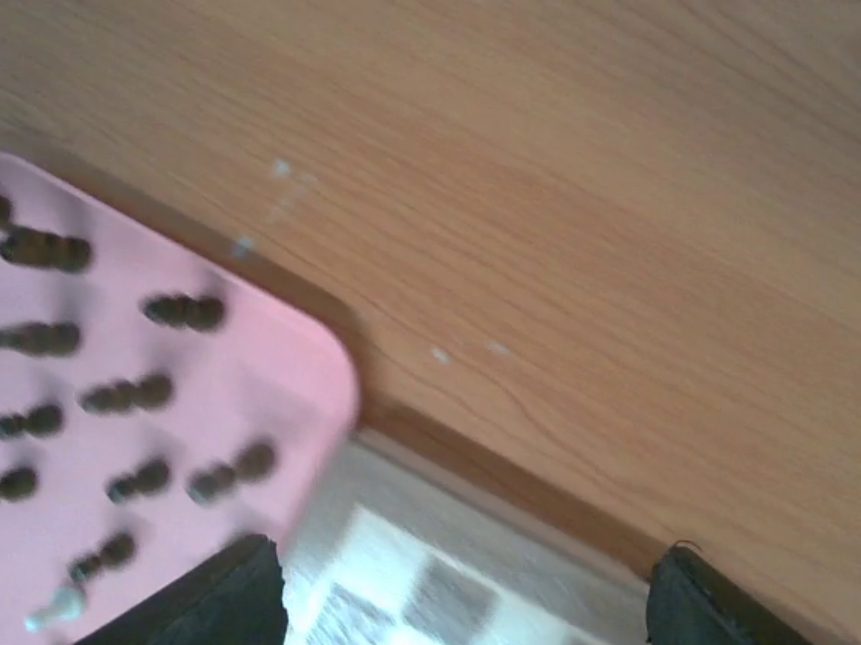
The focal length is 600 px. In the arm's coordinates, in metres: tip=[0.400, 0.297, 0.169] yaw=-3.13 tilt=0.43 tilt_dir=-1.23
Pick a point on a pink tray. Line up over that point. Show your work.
Pink tray: pixel (272, 378)
Spot straight below the gripper: (527, 430)
Gap right in the picture ≈ -0.111 m
Gap up in the picture ≈ 0.019 m
Picture right, in the arm's axes = (cos(yaw), sin(yaw)) = (cos(-3.13), sin(-3.13)) = (-1.000, -0.012)
Picture up, in the arm's axes = (-sin(yaw), cos(yaw)) = (0.012, -1.000)
Move = gap right · picture right + gap up · picture up = -0.111 · (-1.000, -0.012) + 0.019 · (0.012, -1.000) = (0.111, -0.018) m
New position = tip + move = (0.400, 0.297) + (0.111, -0.018) = (0.511, 0.279) m
Distance to move = √(0.111² + (-0.018)²) = 0.112 m
Lined up before the move (within 0.02 m)? 0.112 ≥ 0.02, so no
